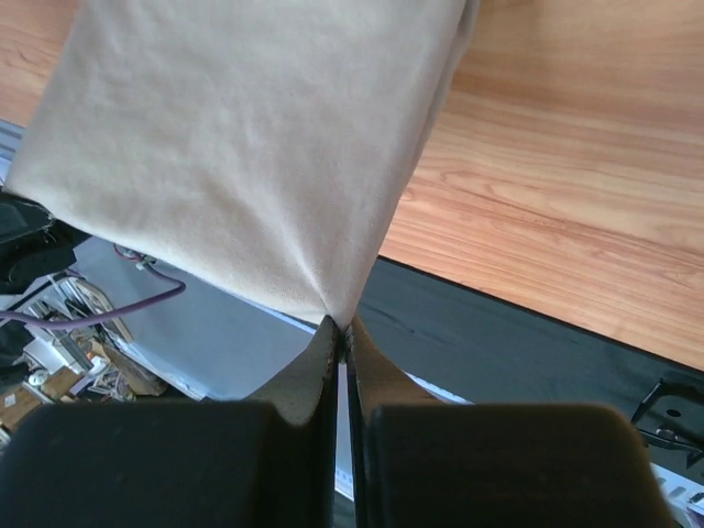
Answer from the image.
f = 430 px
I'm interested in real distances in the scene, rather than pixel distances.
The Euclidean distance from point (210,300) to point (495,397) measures 33.6 cm.
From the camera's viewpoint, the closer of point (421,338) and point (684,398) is point (684,398).
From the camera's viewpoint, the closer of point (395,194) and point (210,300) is point (395,194).
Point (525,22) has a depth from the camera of 16.2 cm.
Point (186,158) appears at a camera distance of 20.8 cm.
